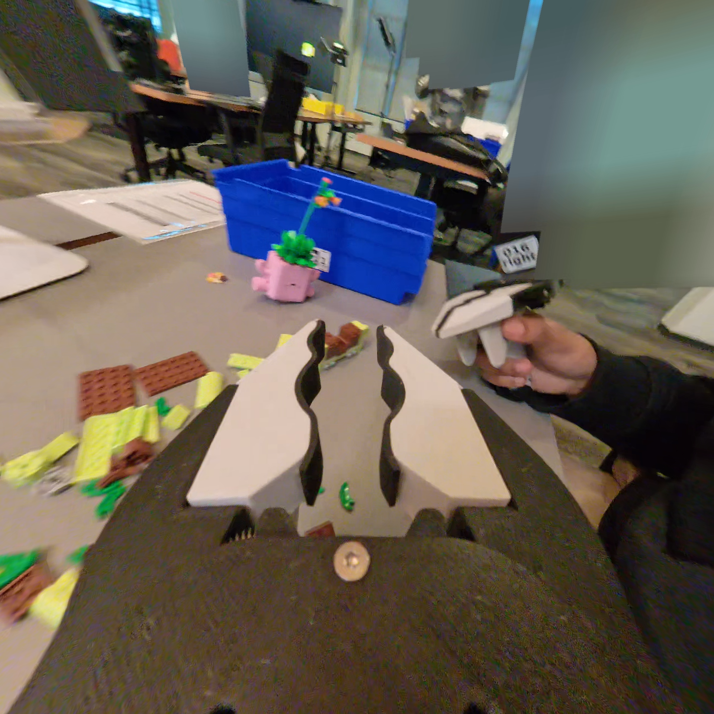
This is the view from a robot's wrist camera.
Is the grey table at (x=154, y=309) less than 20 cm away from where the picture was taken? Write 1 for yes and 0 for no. 0
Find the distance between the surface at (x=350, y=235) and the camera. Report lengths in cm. ~37.5 cm
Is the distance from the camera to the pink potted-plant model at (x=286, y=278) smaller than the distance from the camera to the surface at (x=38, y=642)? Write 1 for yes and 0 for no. 0
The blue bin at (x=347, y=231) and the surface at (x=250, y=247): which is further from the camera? the surface at (x=250, y=247)
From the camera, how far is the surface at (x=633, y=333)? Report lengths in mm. ~2270 mm
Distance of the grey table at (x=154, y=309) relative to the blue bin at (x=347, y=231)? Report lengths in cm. ~23.3 cm
